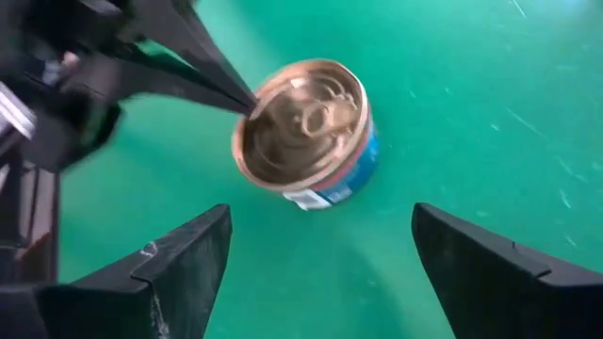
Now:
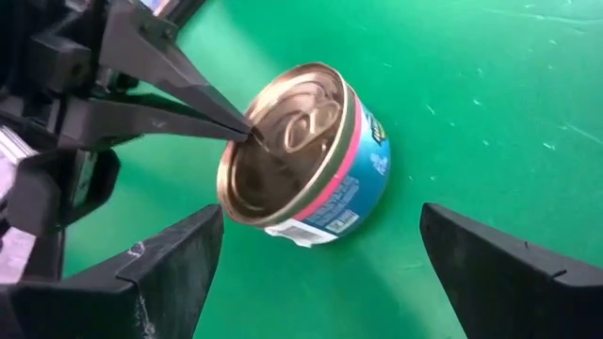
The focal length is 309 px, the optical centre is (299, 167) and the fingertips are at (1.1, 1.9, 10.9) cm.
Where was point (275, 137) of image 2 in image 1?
[285, 118]
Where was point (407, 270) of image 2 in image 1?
[391, 247]
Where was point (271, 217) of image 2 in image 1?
[289, 185]
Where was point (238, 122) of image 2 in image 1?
[249, 100]
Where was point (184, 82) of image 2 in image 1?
[206, 56]
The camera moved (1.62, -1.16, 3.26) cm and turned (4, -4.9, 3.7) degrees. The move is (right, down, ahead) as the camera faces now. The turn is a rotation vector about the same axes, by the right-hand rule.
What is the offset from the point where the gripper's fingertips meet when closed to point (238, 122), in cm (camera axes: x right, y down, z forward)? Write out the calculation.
Same point in image 1: (249, 100)
Lens distortion: small
Corrected for the turn = (249, 100) rotated by (-4, 4.9, -3.7) degrees = (273, 125)
Shift in x = 273 - 238 = 35 px
Pixels from centre = 273 - 299 = -26 px
Depth = (focal length * move right - pixels from centre * move ahead) / shift = (309 * 1.62 - (-26) * 3.26) / 35 = (500.58 - (-84.76)) / 35 = 585.34 / 35 = 16.7 cm
Right of the camera = (x - centre x) * depth / focal length = (238 - 299) * 16.7 / 309 = -3.3 cm
Down from the camera = (y - centre y) * depth / focal length = (122 - 167) * 16.7 / 309 = -2.4 cm
From the fingertips = (right, down, depth) - fingertips = (-3.3, -2.4, 16.7) - (1.1, 1.9, 10.9) = (-4.4, -4.3, 5.8) cm
Is that point where the fingertips would close? no
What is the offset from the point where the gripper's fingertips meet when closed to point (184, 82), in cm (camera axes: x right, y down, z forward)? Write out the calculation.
Same point in image 1: (206, 56)
Lens distortion: small
Corrected for the turn = (206, 56) rotated by (-4, 4.9, -3.7) degrees = (230, 87)
Shift in x = 230 - 184 = 46 px
Pixels from centre = 230 - 299 = -69 px
Depth = (focal length * move right - pixels from centre * move ahead) / shift = (309 * 1.62 - (-69) * 3.26) / 46 = (500.58 - (-224.94)) / 46 = 725.52 / 46 = 15.8 cm
Right of the camera = (x - centre x) * depth / focal length = (184 - 299) * 15.8 / 309 = -5.9 cm
Down from the camera = (y - centre y) * depth / focal length = (82 - 167) * 15.8 / 309 = -4.3 cm
From the fingertips = (right, down, depth) - fingertips = (-5.9, -4.3, 15.8) - (1.1, 1.9, 10.9) = (-7.0, -6.2, 4.9) cm
Is that point where the fingertips would close? no
